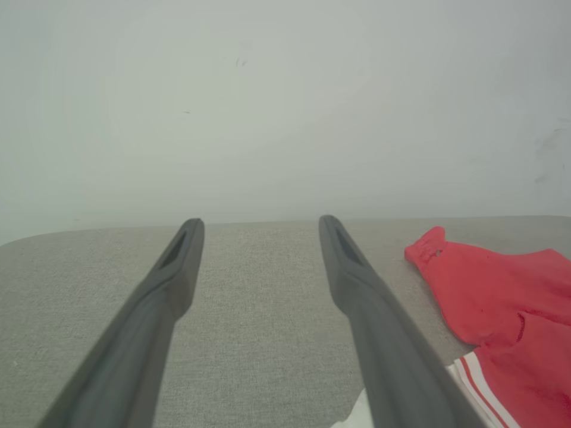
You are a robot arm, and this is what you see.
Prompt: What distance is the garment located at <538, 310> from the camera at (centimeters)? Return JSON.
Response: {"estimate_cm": 28.4}

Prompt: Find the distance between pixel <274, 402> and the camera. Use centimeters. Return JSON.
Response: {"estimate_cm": 21.6}

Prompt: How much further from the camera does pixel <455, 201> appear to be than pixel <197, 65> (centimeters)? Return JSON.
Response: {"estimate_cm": 20.6}

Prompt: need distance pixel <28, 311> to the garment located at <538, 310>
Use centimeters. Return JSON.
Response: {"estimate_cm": 51.2}

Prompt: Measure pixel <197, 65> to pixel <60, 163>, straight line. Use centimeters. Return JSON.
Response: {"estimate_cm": 34.2}

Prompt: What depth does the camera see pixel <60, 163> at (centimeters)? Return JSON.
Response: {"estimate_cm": 56.1}

